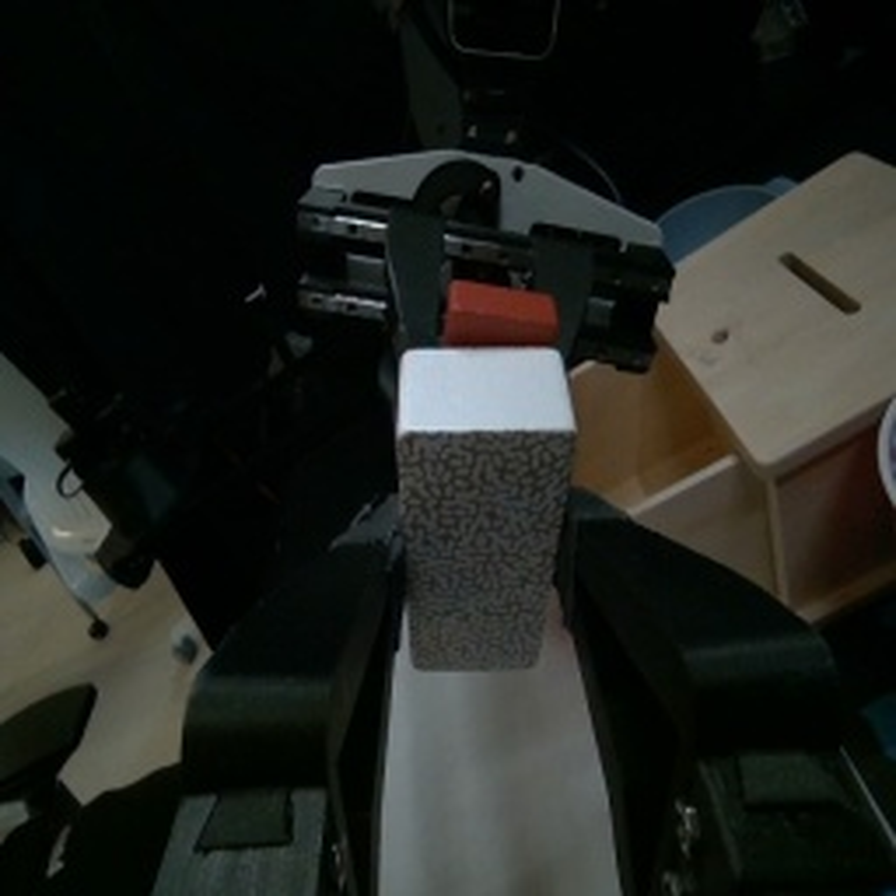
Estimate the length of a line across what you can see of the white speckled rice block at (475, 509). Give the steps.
Real size ≈ 3.4 cm
Opposite edges: (404, 509), (561, 509)
Apparent size = 561 - 404 = 157 px
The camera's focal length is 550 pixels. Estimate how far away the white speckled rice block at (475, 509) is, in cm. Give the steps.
Distance = focal length × real size / apparent size = 550 × 3.4 / 157 = 11.9 cm
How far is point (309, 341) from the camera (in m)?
0.769
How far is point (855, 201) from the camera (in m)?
0.317
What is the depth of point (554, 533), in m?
0.123
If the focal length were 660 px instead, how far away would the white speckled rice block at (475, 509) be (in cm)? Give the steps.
Distance = focal length × real size / apparent size = 660 × 3.4 / 157 = 14.3 cm
